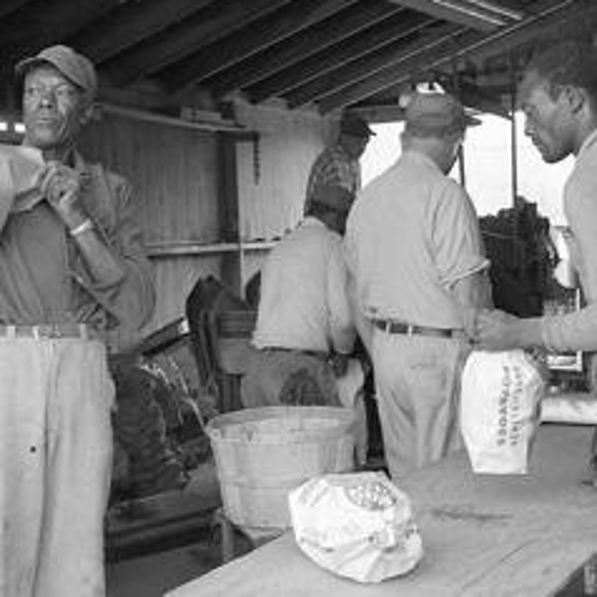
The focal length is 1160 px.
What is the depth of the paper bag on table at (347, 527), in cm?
235.5
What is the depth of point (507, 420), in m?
2.934
